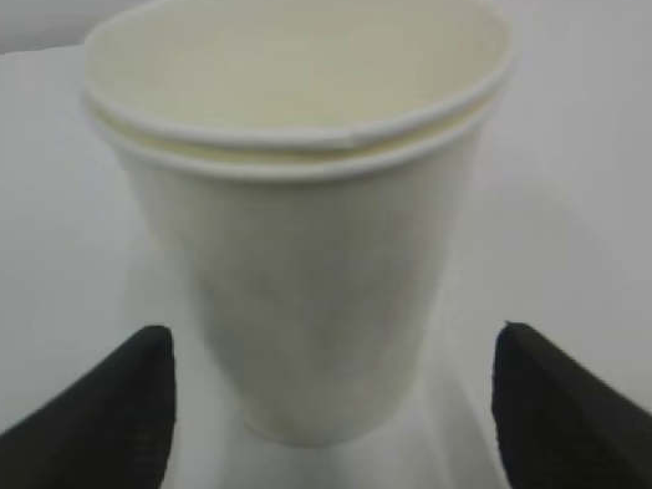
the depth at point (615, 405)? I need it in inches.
Approximately 3.4 inches.
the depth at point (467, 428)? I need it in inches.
Approximately 5.8 inches.
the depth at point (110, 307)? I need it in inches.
Approximately 7.1 inches.
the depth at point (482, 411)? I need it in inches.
Approximately 5.9 inches.
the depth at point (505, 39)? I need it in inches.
Approximately 12.1 inches.
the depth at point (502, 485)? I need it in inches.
Approximately 5.4 inches.
